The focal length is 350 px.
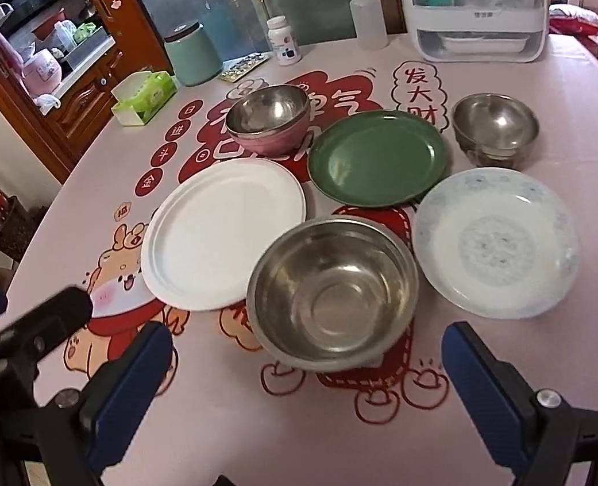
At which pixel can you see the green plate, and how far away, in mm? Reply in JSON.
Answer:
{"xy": [377, 157], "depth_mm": 434}

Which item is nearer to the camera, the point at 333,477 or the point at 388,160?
the point at 333,477

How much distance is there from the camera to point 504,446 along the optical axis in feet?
0.23

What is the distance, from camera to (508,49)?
0.47 m

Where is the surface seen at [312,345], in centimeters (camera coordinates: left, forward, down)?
(-1.3, 32.1, 9.7)

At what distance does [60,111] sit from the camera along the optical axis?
126.7cm

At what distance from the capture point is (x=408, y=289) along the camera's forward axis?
0.28 m

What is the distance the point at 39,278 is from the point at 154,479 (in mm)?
439

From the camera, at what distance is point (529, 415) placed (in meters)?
0.07

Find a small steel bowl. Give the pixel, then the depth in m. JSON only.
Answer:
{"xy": [495, 128], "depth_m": 0.370}

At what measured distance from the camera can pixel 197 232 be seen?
45.6cm

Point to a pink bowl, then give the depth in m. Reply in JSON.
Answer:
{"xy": [268, 139], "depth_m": 0.441}

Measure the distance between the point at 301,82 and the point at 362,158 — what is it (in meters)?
0.27

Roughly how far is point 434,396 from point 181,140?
57.7 cm

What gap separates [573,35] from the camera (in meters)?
1.46

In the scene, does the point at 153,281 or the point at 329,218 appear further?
the point at 153,281

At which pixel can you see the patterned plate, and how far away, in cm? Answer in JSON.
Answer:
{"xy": [498, 240], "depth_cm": 32.2}

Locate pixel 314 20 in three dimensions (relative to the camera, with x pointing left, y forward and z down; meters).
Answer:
(-0.033, 0.685, -0.505)

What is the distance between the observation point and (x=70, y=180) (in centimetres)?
68.2

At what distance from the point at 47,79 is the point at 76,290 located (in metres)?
1.68

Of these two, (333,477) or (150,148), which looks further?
(150,148)
